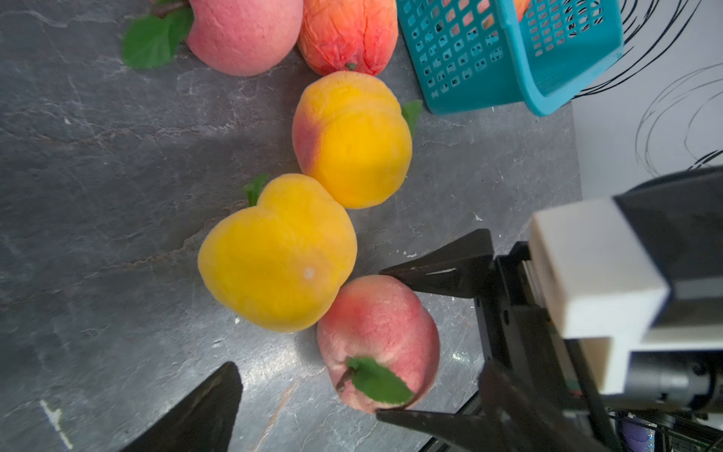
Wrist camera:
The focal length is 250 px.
Operator: Compute the norm of the vector from the spot at pixel <261, 209> to the yellow peach located at <278, 258>. (in centimetres)
Robot: 2.2 centimetres
Operator: Is it the yellow peach located at <278, 258> or the spot at pixel <352, 364> that's closer to the camera?
Robot: The yellow peach located at <278, 258>
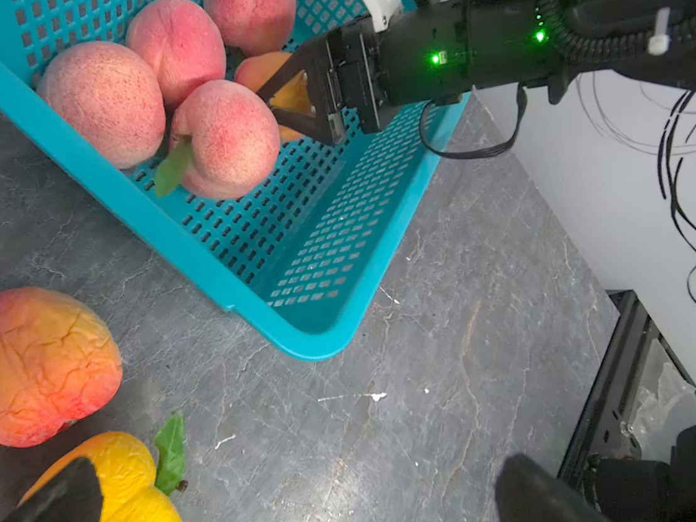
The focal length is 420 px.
Operator: Compute the norm of the vector from the spot at pixel <250, 307> to the spot at pixel <64, 500>. (in centimetres)
Robot: 12.9 centimetres
Operator: Is it the spot at pixel <433, 448> or the spot at pixel <64, 500> that's closer to the camera?
Robot: The spot at pixel <64, 500>
